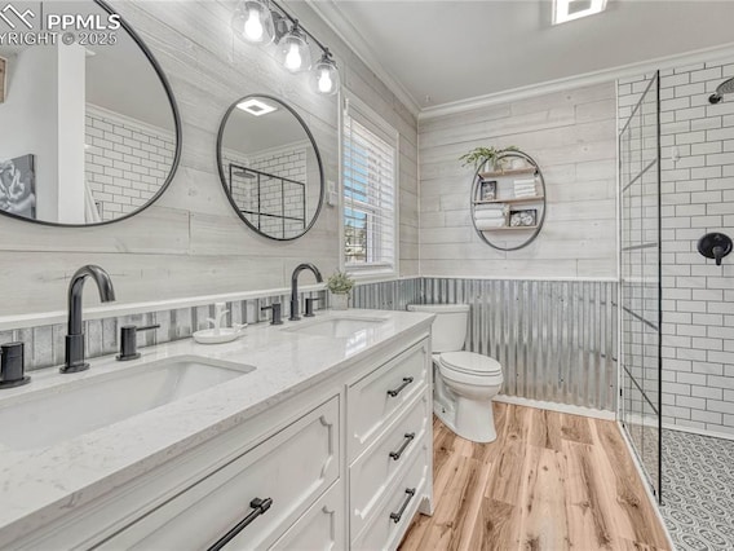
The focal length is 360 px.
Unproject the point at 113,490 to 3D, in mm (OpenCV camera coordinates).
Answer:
(-323, 274, 462)

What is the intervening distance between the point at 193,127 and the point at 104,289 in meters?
0.75

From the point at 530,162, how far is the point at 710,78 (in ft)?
3.85

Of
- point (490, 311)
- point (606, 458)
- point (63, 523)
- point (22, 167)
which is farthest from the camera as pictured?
point (490, 311)

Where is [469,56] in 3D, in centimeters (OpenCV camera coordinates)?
(70, -148, 242)

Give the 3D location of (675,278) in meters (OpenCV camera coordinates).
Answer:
(2.11, 0.02, 2.41)

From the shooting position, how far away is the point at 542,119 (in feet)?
9.21

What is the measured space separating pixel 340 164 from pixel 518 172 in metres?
1.56

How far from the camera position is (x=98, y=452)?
0.50 m

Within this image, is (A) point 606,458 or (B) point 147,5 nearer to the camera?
(B) point 147,5

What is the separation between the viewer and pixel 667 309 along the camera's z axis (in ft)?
8.03

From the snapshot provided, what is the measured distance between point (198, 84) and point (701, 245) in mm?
2998

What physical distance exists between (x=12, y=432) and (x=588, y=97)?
3.48 meters

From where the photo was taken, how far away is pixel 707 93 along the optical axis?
2.35 m

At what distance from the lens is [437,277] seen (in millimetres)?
3182

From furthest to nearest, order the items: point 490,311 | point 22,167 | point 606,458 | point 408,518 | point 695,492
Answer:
1. point 490,311
2. point 606,458
3. point 695,492
4. point 408,518
5. point 22,167

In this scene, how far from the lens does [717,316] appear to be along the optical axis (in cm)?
229

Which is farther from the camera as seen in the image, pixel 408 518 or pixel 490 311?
pixel 490 311

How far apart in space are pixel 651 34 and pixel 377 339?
2.62 meters

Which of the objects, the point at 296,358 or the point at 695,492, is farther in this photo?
the point at 695,492

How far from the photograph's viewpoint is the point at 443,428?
2.49 m

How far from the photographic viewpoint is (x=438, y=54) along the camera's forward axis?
240cm

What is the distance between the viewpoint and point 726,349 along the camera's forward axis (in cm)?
226
